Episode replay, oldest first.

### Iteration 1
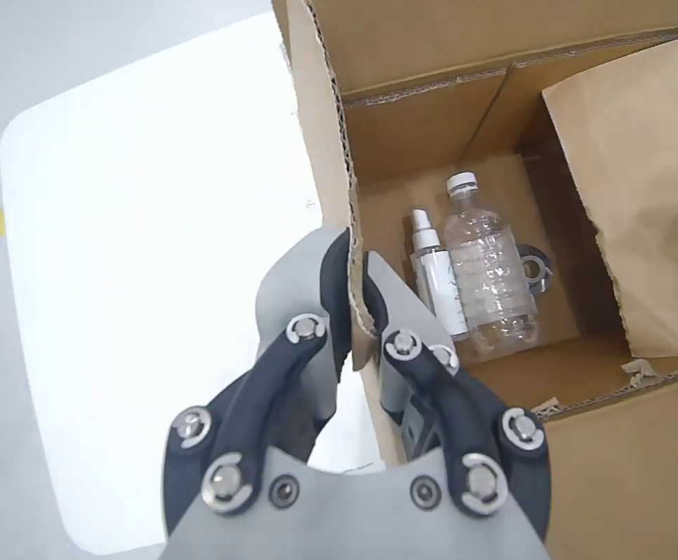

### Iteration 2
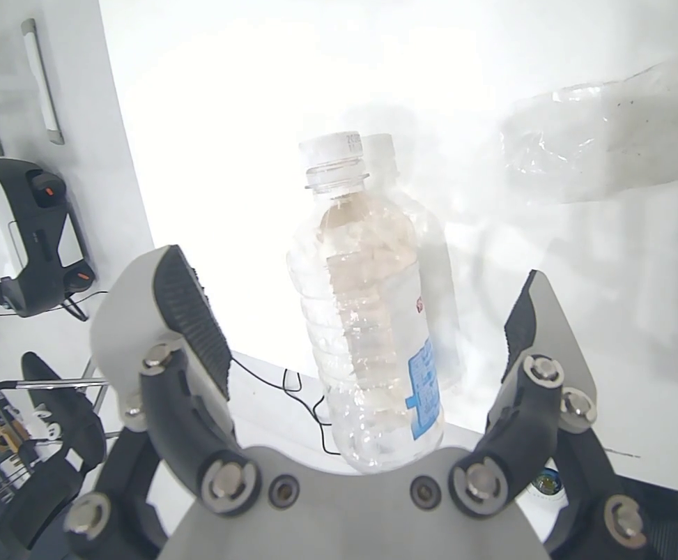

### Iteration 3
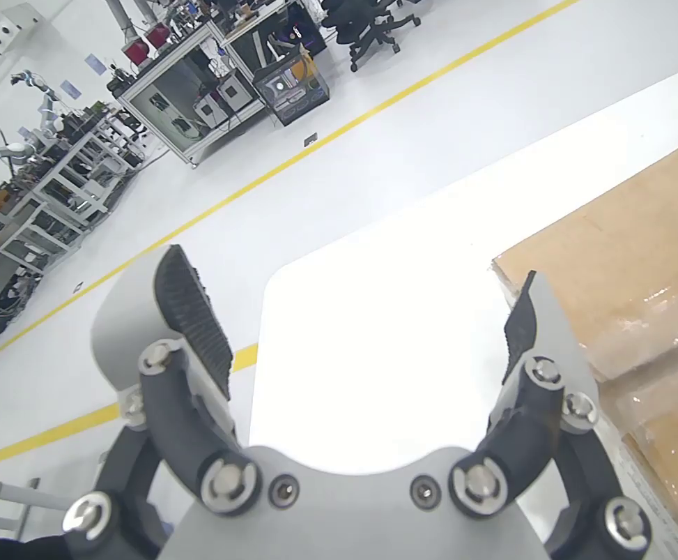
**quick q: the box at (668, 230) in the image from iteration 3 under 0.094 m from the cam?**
nope

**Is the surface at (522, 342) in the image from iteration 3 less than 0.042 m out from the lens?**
nope

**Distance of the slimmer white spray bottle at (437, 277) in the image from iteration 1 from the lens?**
0.325 m

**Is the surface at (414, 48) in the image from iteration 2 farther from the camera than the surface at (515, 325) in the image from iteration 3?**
yep

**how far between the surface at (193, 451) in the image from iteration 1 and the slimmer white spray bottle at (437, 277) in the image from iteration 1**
0.285 m

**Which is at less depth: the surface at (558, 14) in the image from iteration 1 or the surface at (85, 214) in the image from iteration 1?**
the surface at (558, 14) in the image from iteration 1

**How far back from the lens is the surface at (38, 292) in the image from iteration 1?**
0.428 m

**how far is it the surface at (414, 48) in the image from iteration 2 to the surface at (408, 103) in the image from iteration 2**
0.025 m

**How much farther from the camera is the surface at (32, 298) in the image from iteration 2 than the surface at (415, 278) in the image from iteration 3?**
0.946 m

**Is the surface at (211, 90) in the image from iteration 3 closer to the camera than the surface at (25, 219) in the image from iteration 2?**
nope

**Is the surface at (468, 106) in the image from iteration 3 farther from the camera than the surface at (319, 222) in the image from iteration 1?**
yep

